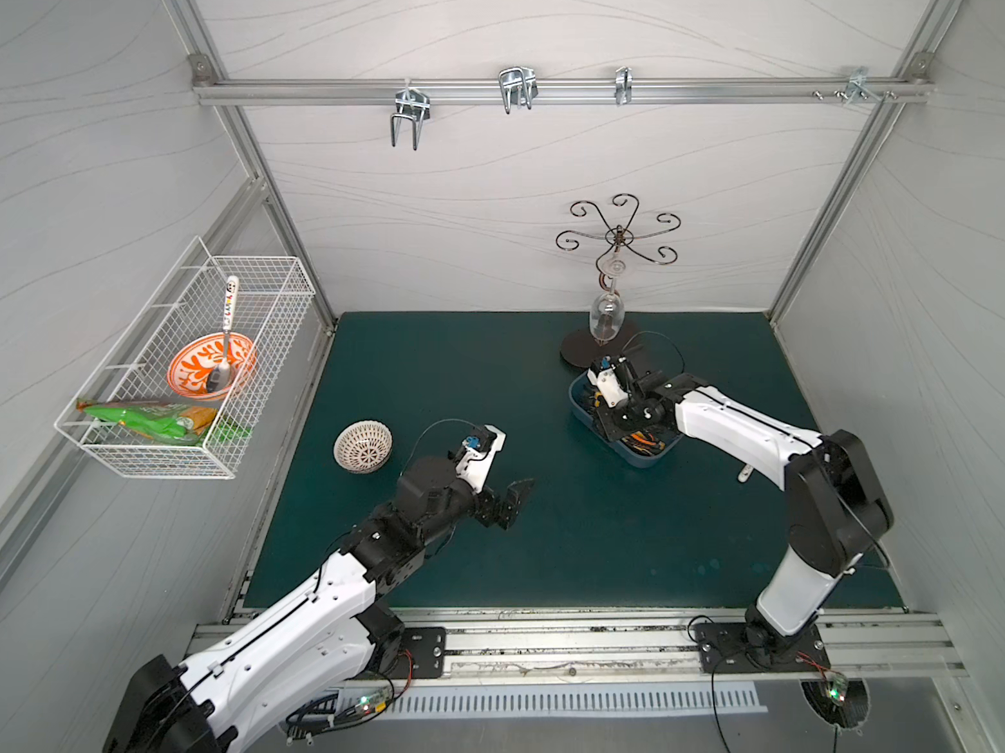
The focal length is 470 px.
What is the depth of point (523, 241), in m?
1.12
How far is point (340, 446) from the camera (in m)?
0.94
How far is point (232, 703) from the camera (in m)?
0.42
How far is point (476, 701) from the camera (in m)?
0.71
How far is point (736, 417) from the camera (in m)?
0.58
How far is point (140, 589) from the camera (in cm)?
66.3
